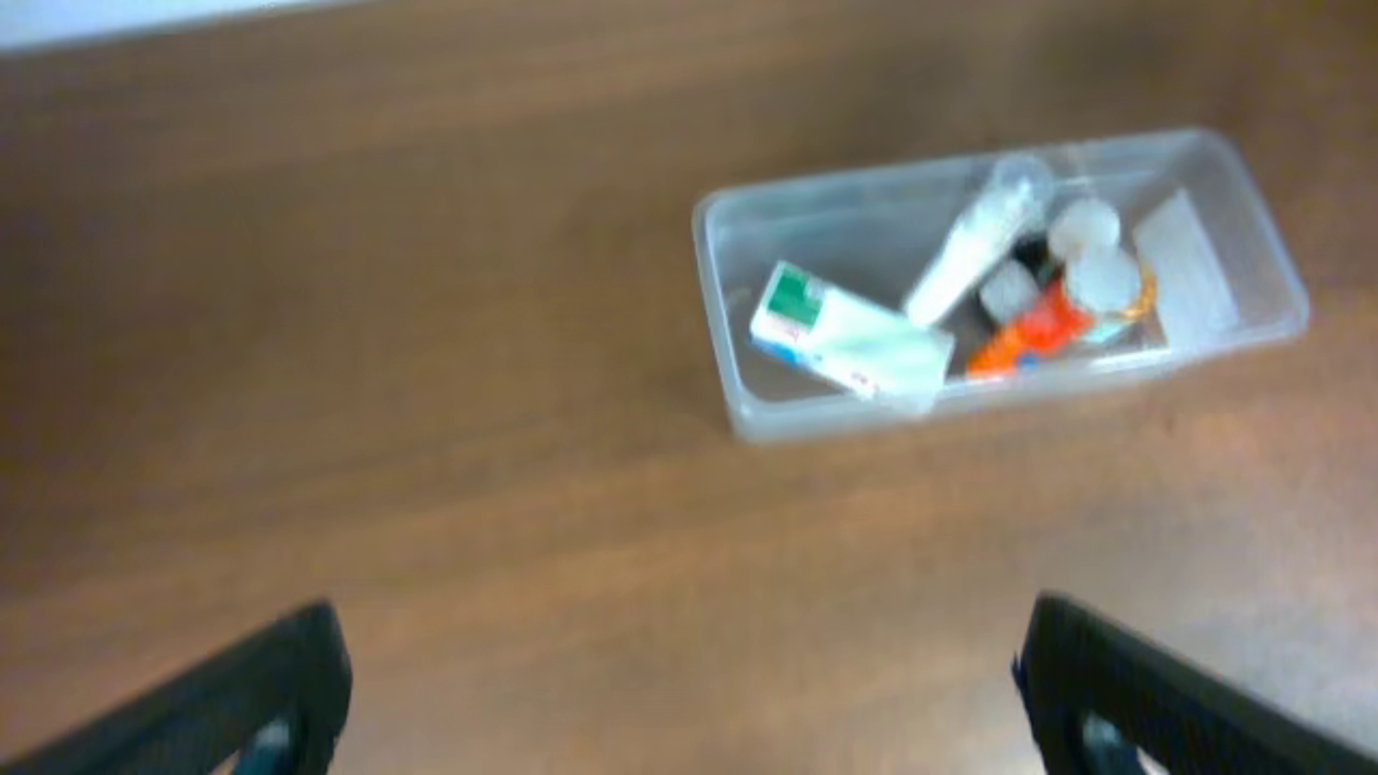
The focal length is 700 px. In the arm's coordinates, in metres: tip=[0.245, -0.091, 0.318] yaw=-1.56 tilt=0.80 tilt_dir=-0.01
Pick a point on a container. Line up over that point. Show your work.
Container: pixel (853, 224)
Going straight down, the gripper lands at: (674, 641)
Gap right in the image ≈ 0.107 m
Gap up in the image ≈ 0.243 m
Image right, in the arm's axes = (cos(yaw), sin(yaw)) = (cos(-1.56), sin(-1.56)) = (0.011, -1.000)
Image up, in the arm's axes = (-sin(yaw), cos(yaw)) = (1.000, 0.011)
Move = gap right · image right + gap up · image up = 0.107 · (0.011, -1.000) + 0.243 · (1.000, 0.011) = (0.244, -0.104) m
New position = tip + move = (0.245, -0.091) + (0.244, -0.104) = (0.489, -0.195) m
Length of the move = √(0.244² + (-0.104)²) = 0.265 m
Lined up before moving (within 0.02 m)? 0.265 ≥ 0.02, so no
